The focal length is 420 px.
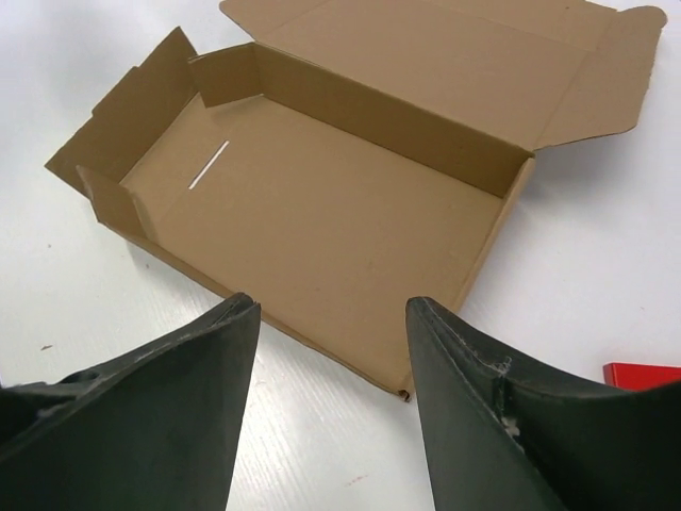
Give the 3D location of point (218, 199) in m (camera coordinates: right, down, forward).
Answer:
(-0.107, -0.047, 0.376)

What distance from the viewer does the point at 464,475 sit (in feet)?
0.279

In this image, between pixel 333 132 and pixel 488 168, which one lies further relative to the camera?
pixel 333 132

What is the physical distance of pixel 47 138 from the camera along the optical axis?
1.412 feet

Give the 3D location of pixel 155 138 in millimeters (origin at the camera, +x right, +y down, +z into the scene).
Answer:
(-179, -112, 409)

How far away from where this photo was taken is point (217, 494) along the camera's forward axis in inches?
4.10

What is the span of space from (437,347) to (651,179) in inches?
13.15

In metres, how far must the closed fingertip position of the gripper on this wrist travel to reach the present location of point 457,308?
0.144

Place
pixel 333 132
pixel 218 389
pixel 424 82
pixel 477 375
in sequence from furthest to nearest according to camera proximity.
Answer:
pixel 333 132, pixel 424 82, pixel 218 389, pixel 477 375

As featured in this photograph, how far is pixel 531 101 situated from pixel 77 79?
46.8cm

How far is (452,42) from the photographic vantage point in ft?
1.213

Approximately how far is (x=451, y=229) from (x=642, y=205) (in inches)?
5.92

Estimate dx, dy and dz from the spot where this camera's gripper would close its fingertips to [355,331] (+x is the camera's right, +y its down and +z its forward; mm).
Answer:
(16, 41, 166)

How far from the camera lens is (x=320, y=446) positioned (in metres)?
0.287

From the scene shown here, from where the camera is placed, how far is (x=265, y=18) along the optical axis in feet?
1.243

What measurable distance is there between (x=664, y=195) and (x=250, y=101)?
14.69 inches

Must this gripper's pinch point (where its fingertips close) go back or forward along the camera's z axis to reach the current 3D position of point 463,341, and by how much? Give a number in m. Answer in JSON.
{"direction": "back", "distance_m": 0.052}

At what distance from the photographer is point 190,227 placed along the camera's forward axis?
368mm

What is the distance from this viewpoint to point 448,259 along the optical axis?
1.077 ft

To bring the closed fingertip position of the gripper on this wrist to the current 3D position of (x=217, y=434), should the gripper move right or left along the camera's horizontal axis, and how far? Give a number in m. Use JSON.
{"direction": "left", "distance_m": 0.028}

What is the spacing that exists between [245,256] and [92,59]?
0.323 m

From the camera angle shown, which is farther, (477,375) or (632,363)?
(632,363)

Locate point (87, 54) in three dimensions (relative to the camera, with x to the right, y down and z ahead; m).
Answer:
(-0.287, -0.226, 0.473)

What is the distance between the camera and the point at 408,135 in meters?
0.346

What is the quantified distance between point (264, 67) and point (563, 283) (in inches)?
12.32

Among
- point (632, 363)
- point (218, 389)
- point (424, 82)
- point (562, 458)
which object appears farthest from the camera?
point (424, 82)

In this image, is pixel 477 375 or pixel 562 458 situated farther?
pixel 477 375
